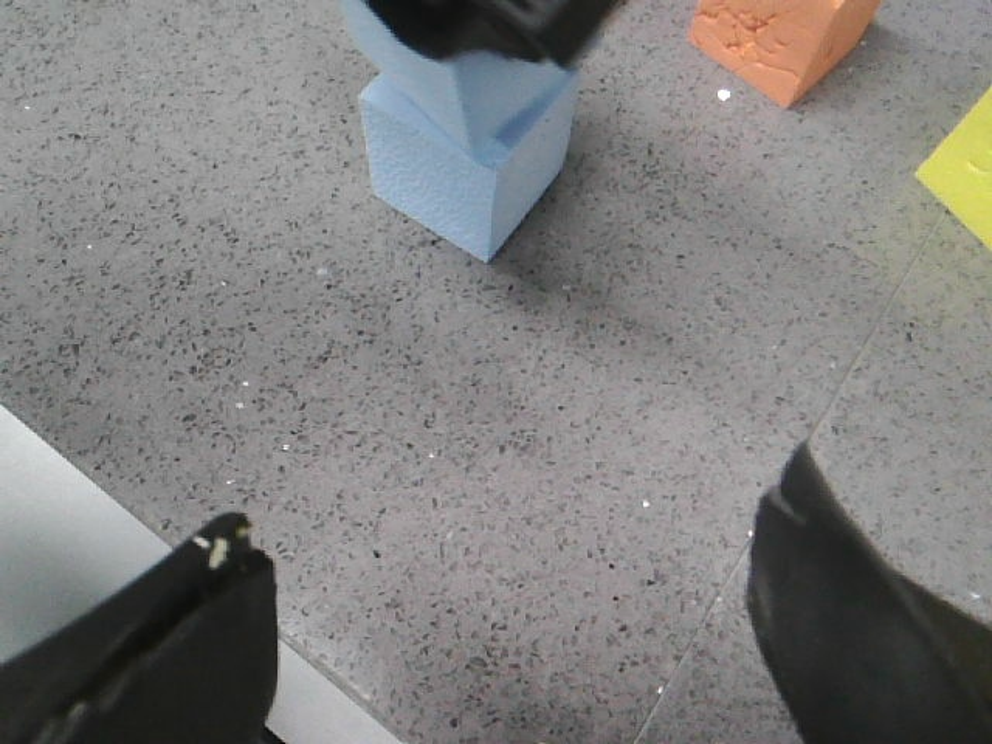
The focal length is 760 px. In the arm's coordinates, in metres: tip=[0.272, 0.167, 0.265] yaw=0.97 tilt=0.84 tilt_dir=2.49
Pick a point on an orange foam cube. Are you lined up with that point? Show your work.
Orange foam cube: pixel (780, 45)
Spot straight below the gripper: (489, 666)
Gap right in the picture ≈ 0.129 m
Gap up in the picture ≈ 0.245 m
Picture right, in the arm's axes = (cos(yaw), sin(yaw)) = (cos(0.97), sin(0.97)) = (0.565, 0.825)
Picture up, in the arm's axes = (-sin(yaw), cos(yaw)) = (-0.825, 0.565)
Move = gap right × picture right + gap up × picture up = 0.129 × (0.565, 0.825) + 0.245 × (-0.825, 0.565) = (-0.129, 0.245) m
New position = tip + move = (0.272, 0.167) + (-0.129, 0.245) = (0.143, 0.412) m
Distance to move = √((-0.129)² + 0.245²) = 0.277 m
Lined up (within 0.02 m)? 0.277 ≥ 0.02, so no
